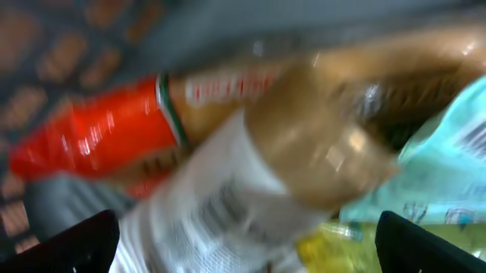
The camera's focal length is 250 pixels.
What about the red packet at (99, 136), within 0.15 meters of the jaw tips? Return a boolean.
True
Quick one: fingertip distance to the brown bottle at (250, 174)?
Roughly 2.7 centimeters.
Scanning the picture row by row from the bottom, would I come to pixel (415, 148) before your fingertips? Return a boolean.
False.
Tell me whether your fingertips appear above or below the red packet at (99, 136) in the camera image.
Below.
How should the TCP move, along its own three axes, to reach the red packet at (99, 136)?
6.5 centimeters left, 2.3 centimeters up, 3.0 centimeters forward.
